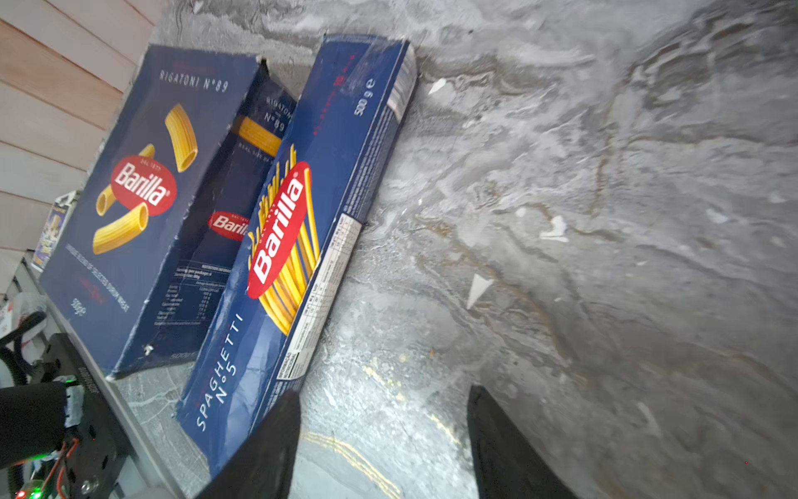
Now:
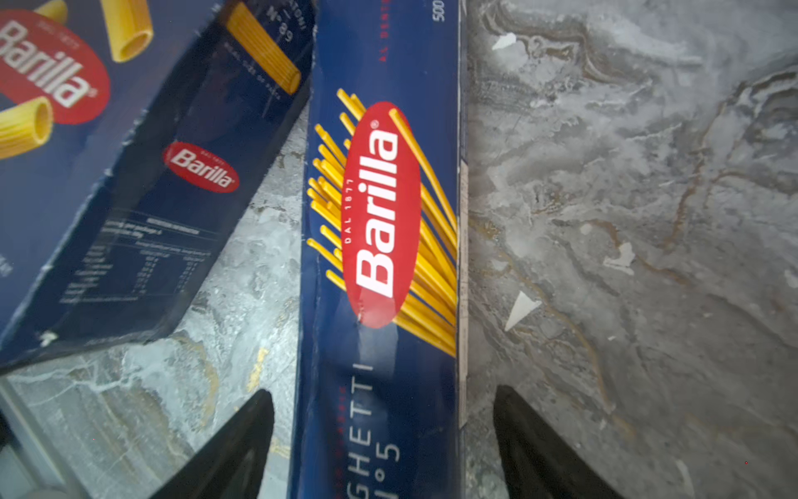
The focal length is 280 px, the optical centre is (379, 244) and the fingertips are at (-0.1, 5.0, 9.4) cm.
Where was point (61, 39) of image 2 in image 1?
[152, 167]
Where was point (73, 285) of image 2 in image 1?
[161, 312]
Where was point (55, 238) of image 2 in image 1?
[150, 283]
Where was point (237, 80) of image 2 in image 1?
[250, 164]
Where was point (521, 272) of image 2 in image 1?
[473, 258]
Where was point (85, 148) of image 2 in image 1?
[165, 226]
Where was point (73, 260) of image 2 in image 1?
[160, 295]
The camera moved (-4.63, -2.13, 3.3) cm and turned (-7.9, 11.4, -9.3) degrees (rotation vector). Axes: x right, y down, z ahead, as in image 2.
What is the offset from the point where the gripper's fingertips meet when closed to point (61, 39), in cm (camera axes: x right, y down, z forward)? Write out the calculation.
Match in image 1: (152, 167)
Lens distortion: small
With the camera's turn undone = (152, 167) rotated by (7.9, -11.4, 9.3) degrees = (44, 48)
Disparity in x = 44 - 61 = -17 px
Pixels from centre = 44 - 379 = -335 px
Depth = (focal length * move right - pixels from centre * move ahead) / disparity = (280 * (-4.63) - (-335) * 3.3) / (-17) = (-1296.4 - (-1105.5)) / (-17) = -190.9 / (-17) = 11.2 cm
Right of the camera: about -12.8 cm
Down from the camera: about -7.8 cm
From the fingertips = (right, down, depth) - fingertips = (-12.8, -7.8, 11.2) - (-0.1, 5.0, 9.4) = (-12.7, -12.8, 1.8) cm
Would the fingertips close on that exact spot? no
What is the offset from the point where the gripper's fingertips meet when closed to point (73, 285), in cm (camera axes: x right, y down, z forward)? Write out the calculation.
Match in image 1: (161, 312)
Lens distortion: small
With the camera's turn undone = (161, 312) rotated by (7.9, -11.4, 9.3) degrees = (52, 234)
Disparity in y = 234 - 285 = -51 px
Pixels from centre = 234 - 244 = -10 px
Depth = (focal length * move down - pixels from centre * move ahead) / disparity = (280 * (-2.13) - (-10) * 3.3) / (-51) = (-596.4 - (-33)) / (-51) = -563.4 / (-51) = 11.0 cm
Right of the camera = (x - centre x) * depth / focal length = (73 - 379) * 11.0 / 280 = -12.0 cm
Down from the camera = (y - centre y) * depth / focal length = (285 - 244) * 11.0 / 280 = 1.6 cm
From the fingertips = (right, down, depth) - fingertips = (-12.0, 1.6, 11.0) - (-0.1, 5.0, 9.4) = (-11.9, -3.4, 1.6) cm
Would the fingertips close on that exact spot? no
